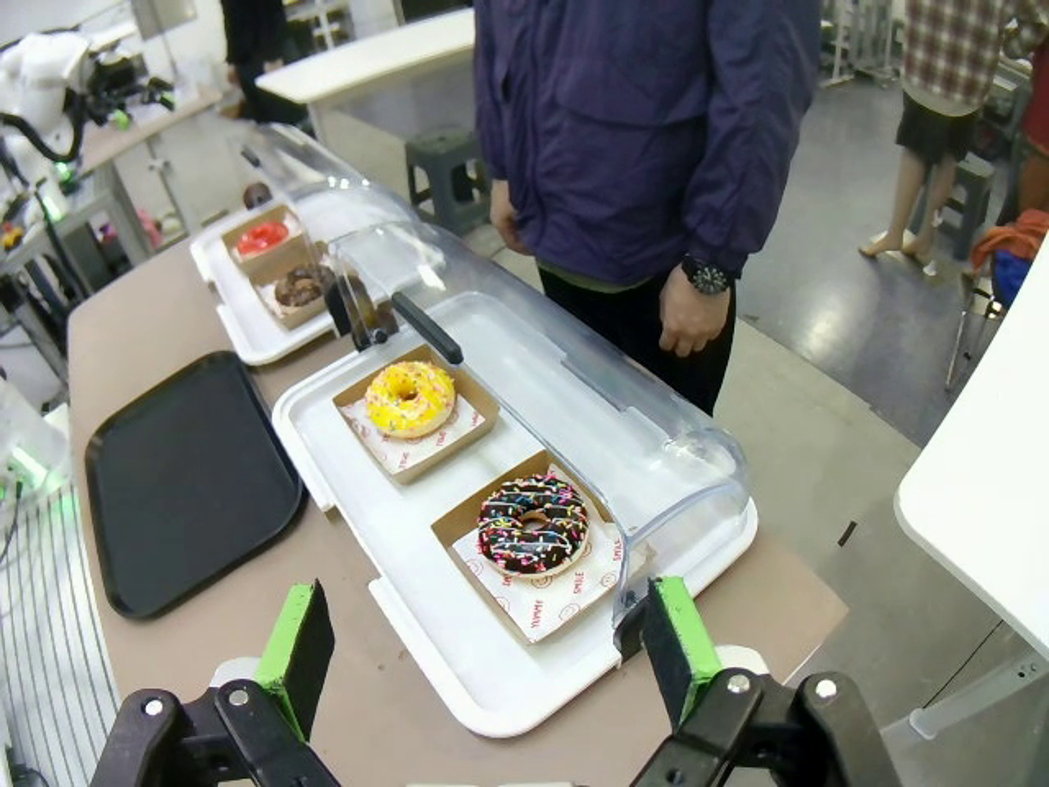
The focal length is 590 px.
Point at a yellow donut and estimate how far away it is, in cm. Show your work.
Pixel: (410, 397)
Edge pixels: (366, 400), (454, 400)
Size in the image = 454 - 366 = 88 px
Physical size ≈ 9.5 cm
Depth = focal length * physical size / size in the image = 590 * 9.5 / 88 = 63.7 cm
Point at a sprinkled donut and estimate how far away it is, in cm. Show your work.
Pixel: (533, 528)
Edge pixels: (479, 526), (587, 526)
Size in the image = 587 - 479 = 108 px
Physical size ≈ 9.0 cm
Depth = focal length * physical size / size in the image = 590 * 9.0 / 108 = 49.2 cm
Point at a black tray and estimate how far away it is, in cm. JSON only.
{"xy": [194, 484], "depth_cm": 60.5}
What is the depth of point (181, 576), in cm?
52.5
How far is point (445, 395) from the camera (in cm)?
60.8
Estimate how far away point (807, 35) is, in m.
0.491
